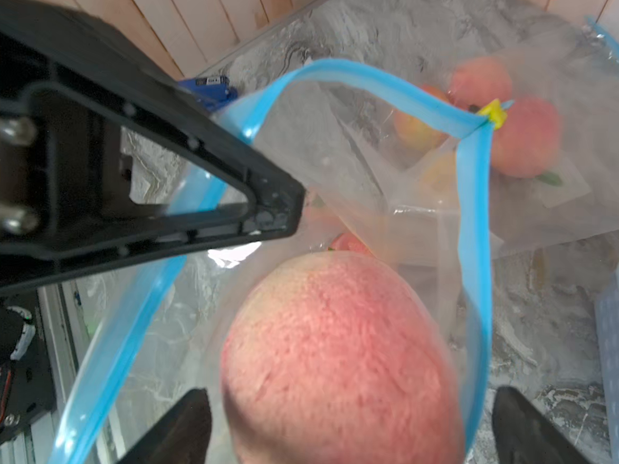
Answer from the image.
What's the left-right and up-down distance between where the gripper is pointing and the pink-red peach at (337, 388), in inches?
Translate 0.2 in left and 0.6 in up.
what depth is the pink-red peach at (337, 388) at
Report lengths in inches.
Its depth is about 3.2 in.
